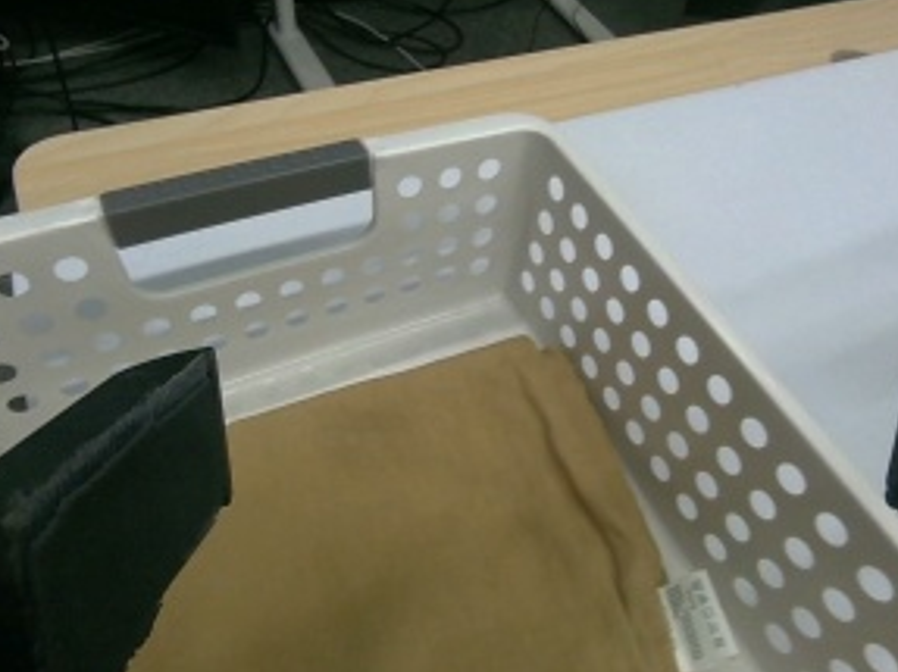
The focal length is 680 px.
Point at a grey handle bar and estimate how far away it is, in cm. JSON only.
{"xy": [236, 192], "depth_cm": 19.8}
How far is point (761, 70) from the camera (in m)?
0.48
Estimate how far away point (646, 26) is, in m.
1.80
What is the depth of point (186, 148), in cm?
35.7
